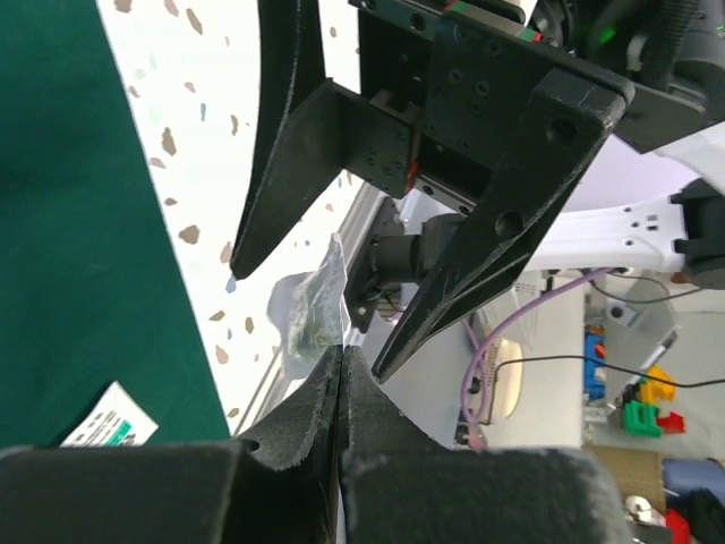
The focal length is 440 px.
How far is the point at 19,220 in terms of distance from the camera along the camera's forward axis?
0.772 feet

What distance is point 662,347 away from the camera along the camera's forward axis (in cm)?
73.4

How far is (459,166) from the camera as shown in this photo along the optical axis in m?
0.194

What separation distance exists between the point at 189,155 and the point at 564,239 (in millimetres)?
350

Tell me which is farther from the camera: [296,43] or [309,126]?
[309,126]

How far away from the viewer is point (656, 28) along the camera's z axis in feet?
0.592

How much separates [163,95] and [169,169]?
5.4 centimetres

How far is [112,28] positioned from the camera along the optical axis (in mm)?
285

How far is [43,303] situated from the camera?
24.4 centimetres

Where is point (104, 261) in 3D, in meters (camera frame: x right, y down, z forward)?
(-0.167, -0.009, 0.276)

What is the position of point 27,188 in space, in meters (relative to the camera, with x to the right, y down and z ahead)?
(-0.187, -0.048, 0.239)

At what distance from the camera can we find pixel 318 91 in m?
0.178

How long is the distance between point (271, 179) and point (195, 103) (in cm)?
21.3

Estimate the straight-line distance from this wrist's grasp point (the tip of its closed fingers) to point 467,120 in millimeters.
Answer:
91

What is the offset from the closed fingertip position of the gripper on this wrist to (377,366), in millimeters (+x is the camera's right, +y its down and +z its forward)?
(11, 11, 24)

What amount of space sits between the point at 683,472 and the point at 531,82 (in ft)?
7.653

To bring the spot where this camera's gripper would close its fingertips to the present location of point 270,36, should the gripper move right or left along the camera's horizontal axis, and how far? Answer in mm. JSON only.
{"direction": "left", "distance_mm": 28}

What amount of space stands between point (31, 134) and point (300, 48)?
18.3 centimetres

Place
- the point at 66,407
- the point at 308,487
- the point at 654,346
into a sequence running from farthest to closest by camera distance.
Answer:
the point at 654,346
the point at 66,407
the point at 308,487

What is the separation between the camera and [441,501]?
0.102ft

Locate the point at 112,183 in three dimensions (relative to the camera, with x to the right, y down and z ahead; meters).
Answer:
(-0.165, -0.060, 0.281)

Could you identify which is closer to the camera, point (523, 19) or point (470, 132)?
point (523, 19)

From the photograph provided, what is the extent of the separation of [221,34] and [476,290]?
1.070ft

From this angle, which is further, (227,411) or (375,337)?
(375,337)

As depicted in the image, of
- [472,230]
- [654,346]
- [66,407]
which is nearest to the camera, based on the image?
[472,230]

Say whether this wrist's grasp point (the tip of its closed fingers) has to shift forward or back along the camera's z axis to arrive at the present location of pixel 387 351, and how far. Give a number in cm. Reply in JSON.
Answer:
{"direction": "forward", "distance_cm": 2.2}

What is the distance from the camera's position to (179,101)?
0.332 m
